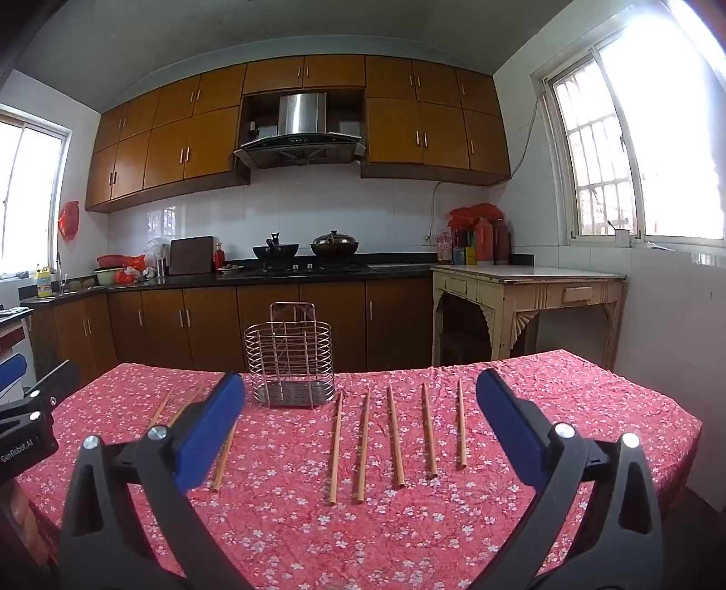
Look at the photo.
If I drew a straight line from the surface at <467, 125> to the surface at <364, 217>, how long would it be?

About 1.10 meters apart.

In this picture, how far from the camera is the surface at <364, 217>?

I'd say 2.09 meters.

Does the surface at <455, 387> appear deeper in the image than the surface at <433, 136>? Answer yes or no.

No.

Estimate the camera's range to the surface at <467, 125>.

Approximately 1.70 meters.

